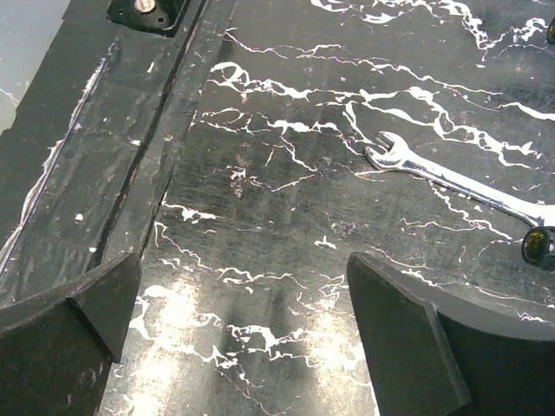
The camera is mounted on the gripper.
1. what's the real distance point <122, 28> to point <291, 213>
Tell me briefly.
About 24.3 centimetres, straight-line.
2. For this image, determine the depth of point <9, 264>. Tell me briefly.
27.1 centimetres, roughly.
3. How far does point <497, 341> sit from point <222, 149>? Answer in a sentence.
It's about 26.9 centimetres.
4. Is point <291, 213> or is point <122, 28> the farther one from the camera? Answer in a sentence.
Point <122, 28> is further.
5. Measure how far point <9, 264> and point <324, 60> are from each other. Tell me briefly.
Straight line: 31.3 centimetres.
